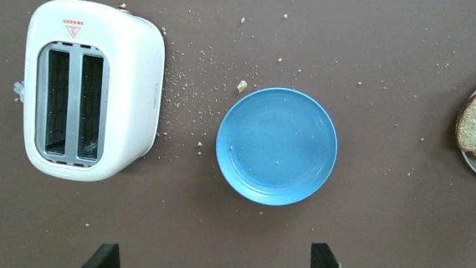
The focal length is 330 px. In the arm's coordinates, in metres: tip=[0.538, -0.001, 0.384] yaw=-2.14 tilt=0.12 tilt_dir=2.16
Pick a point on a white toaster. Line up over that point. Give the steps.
White toaster: at (93, 90)
Where the gripper would land: (242, 119)
Offset right in the picture ≈ -0.184 m
Offset up in the picture ≈ 0.061 m
Picture right, in the arm's axes = (cos(yaw), sin(yaw)) = (cos(-2.14), sin(-2.14)) = (-0.539, -0.842)
Picture up, in the arm's axes = (-sin(yaw), cos(yaw)) = (0.842, -0.539)
Move = offset right × picture right + offset up × picture up = -0.184 × (-0.539, -0.842) + 0.061 × (0.842, -0.539) = (0.151, 0.122) m
New position = tip + move = (0.538, -0.001) + (0.151, 0.122) = (0.689, 0.121) m
Distance to move = √(0.151² + 0.122²) = 0.194 m
Already lined up (within 0.02 m)? 0.194 ≥ 0.02, so no
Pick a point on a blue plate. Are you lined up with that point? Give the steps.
Blue plate: at (276, 145)
Where the gripper would land: (242, 119)
Offset right in the picture ≈ 0.058 m
Offset up in the picture ≈ -0.046 m
Picture right, in the arm's axes = (cos(yaw), sin(yaw)) = (cos(-2.14), sin(-2.14)) = (-0.539, -0.842)
Picture up, in the arm's axes = (-sin(yaw), cos(yaw)) = (0.842, -0.539)
Move = offset right × picture right + offset up × picture up = 0.058 × (-0.539, -0.842) + (-0.046) × (0.842, -0.539) = (-0.070, -0.024) m
New position = tip + move = (0.538, -0.001) + (-0.070, -0.024) = (0.468, -0.025) m
Distance to move = √((-0.070)² + (-0.024)²) = 0.074 m
Lined up (within 0.02 m)? 0.074 ≥ 0.02, so no
